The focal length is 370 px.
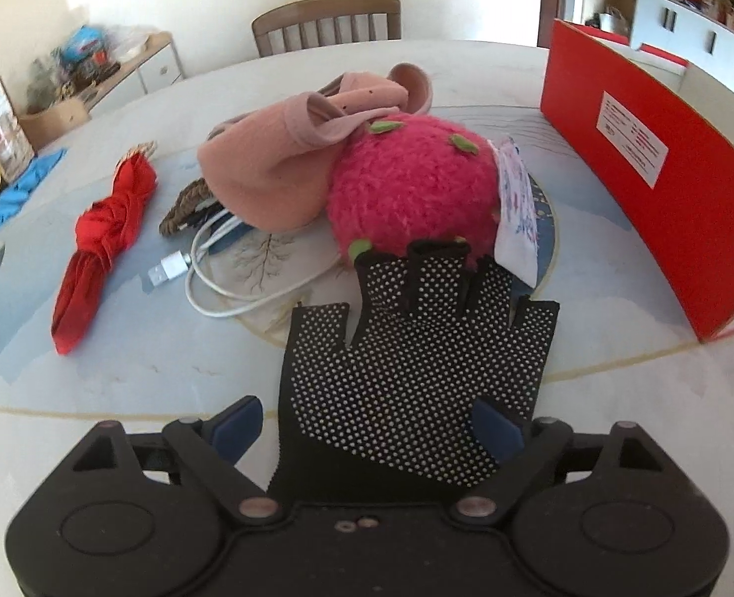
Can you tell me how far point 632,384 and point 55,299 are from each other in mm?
408

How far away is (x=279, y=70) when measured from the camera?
1.466 feet

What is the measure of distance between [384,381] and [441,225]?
78 mm

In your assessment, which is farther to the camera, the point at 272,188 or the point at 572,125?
the point at 572,125

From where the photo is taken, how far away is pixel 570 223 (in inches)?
8.67

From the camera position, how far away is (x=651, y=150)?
0.17 metres

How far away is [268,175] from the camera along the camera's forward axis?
18.8 centimetres

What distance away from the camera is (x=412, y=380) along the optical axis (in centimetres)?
15.8

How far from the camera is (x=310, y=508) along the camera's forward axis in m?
0.06

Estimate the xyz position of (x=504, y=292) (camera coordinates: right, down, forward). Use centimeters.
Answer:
(6.6, -0.3, 17.0)

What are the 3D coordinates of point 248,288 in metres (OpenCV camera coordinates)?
(-0.069, -0.006, 0.209)

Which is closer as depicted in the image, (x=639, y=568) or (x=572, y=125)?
(x=639, y=568)

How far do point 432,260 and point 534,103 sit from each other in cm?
29.5

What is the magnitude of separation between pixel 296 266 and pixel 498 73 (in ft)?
1.27

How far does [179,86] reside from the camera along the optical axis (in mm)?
494

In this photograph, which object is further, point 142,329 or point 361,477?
point 142,329

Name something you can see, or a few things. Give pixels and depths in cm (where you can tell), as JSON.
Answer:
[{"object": "black fingerless glove", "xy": [416, 367], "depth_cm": 16.0}, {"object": "red box", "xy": [665, 193], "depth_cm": 17.1}, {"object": "pink fuzzy ball", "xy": [411, 188], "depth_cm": 17.0}, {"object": "white pouch", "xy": [519, 209]}, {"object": "white USB cable", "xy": [211, 287]}, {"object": "blue cloth", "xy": [21, 188]}]

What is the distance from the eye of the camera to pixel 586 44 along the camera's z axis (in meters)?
0.20
